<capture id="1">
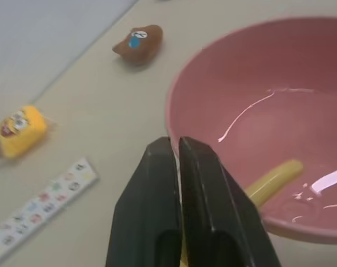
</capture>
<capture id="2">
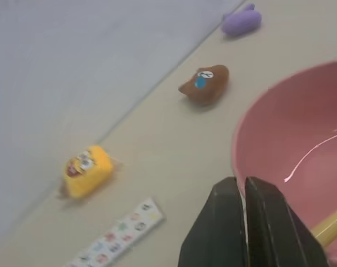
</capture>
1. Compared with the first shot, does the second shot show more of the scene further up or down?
up
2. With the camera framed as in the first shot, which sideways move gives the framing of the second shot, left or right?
left
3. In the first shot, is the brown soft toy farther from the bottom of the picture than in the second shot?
yes
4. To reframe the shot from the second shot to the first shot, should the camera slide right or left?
right
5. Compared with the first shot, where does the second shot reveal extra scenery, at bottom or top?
top
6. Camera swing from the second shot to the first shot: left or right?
right
